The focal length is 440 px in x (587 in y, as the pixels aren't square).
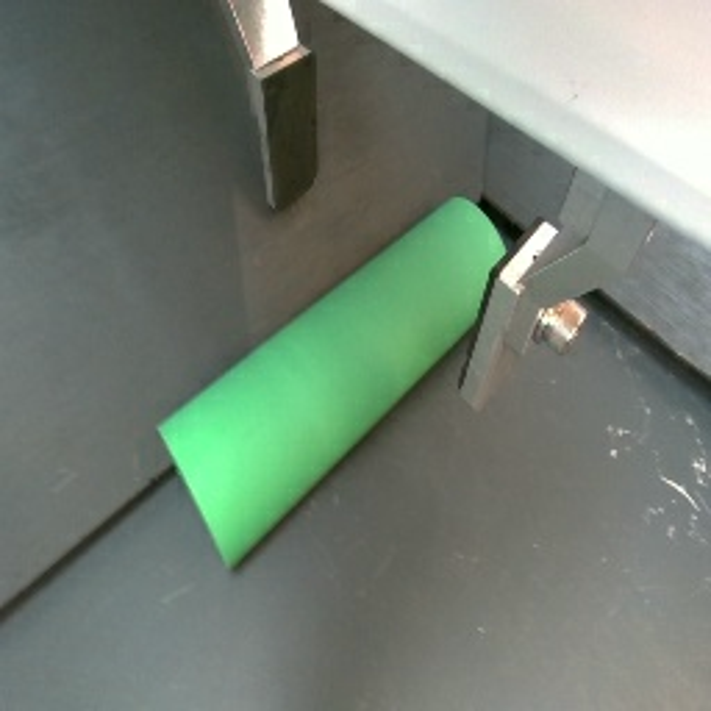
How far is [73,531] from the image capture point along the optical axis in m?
0.14

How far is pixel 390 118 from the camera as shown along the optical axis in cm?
20.1

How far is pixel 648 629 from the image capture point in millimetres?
145

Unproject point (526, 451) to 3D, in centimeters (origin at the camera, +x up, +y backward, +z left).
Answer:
(-2.8, -17.5, -7.2)

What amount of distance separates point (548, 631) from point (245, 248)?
14.8 centimetres

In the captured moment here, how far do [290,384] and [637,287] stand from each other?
0.537ft

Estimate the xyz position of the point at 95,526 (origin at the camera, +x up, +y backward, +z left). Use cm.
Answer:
(-4.3, -14.6, 8.5)

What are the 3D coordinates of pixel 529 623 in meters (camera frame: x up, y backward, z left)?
(-0.067, -0.144, -0.061)

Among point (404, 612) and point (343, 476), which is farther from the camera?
point (343, 476)

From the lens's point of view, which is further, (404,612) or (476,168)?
(476,168)

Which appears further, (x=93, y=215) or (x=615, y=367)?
(x=615, y=367)

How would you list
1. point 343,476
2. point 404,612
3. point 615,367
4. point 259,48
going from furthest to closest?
1. point 615,367
2. point 343,476
3. point 404,612
4. point 259,48

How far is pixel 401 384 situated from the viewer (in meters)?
0.17

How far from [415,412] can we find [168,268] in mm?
104

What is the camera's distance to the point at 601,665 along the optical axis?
0.458ft

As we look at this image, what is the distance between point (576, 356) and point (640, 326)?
3.2 cm

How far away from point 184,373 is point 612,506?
16.6 cm

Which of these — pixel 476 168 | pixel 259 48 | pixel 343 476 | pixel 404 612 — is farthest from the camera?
pixel 476 168

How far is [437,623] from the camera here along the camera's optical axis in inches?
5.65

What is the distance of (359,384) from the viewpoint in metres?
0.16

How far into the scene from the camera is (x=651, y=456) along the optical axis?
0.579ft

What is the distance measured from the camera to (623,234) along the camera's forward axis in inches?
3.55

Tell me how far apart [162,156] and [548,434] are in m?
0.17
